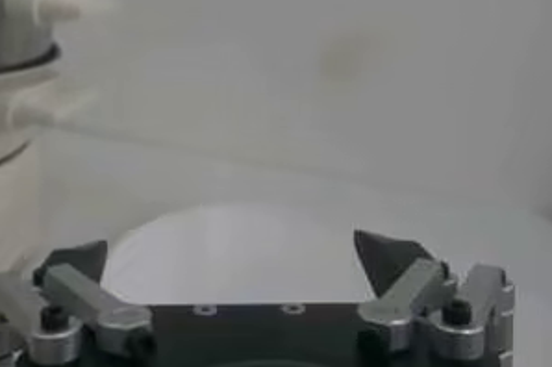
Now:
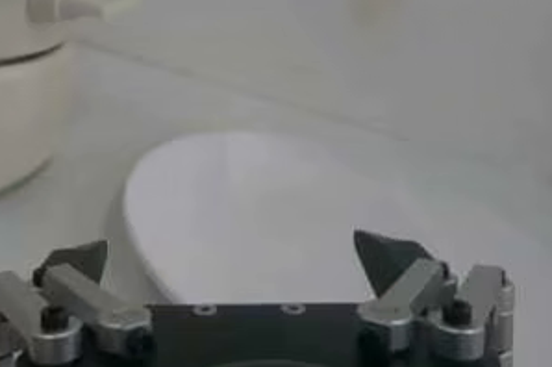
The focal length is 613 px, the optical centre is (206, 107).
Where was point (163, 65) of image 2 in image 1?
[143, 141]
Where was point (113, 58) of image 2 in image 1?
[93, 139]
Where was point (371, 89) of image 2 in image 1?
[347, 143]
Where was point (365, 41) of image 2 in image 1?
[335, 97]
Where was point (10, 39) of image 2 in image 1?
out of view
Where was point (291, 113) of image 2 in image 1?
[272, 175]
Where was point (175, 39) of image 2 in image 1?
[151, 115]
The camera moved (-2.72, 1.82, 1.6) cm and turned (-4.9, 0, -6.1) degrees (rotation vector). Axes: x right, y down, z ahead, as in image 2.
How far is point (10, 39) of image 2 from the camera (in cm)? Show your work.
Same point in image 1: out of view, so can't triangulate
Estimated depth ≈ 32.2 cm
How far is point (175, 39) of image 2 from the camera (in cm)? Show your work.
Same point in image 1: (151, 115)
Lens distortion: small
Corrected for the turn = (151, 115) rotated by (4.9, 0, 6.1) degrees = (153, 57)
Shift in x = 153 - 175 = -22 px
Pixels from centre = 153 - 206 = -53 px
Depth = (focal length × move right - pixels from centre × move ahead) / shift = (613 × (-2.72) - (-53) × 1.6) / (-22) = (-1667.36 - (-84.8)) / (-22) = -1582.56 / (-22) = 71.9 cm
